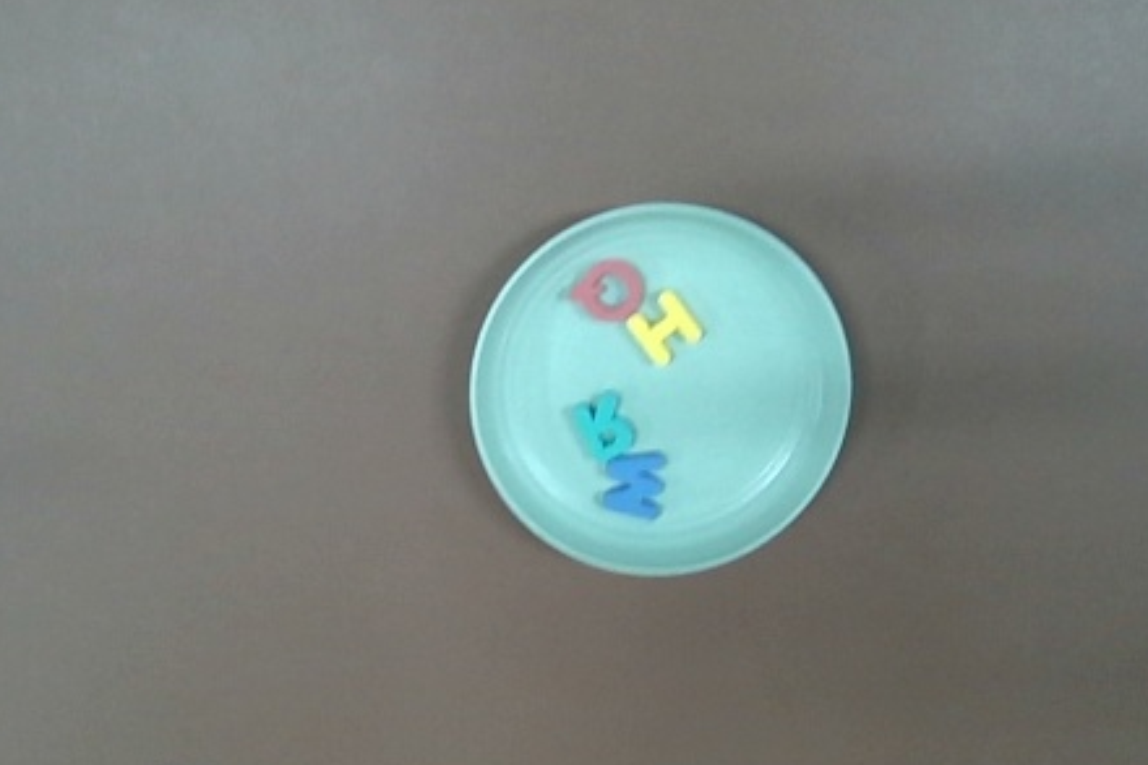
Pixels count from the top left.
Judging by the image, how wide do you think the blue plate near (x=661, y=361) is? 20.0 centimetres
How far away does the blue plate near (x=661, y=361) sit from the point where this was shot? It's 54.2 centimetres away.
